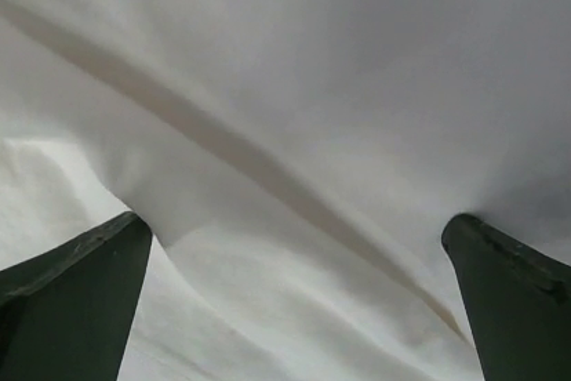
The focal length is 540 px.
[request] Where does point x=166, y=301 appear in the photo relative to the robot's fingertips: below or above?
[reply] Below.
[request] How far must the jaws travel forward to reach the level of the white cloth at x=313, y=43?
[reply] 2 cm.
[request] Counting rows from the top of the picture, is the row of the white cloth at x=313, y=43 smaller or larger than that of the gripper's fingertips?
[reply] Smaller.
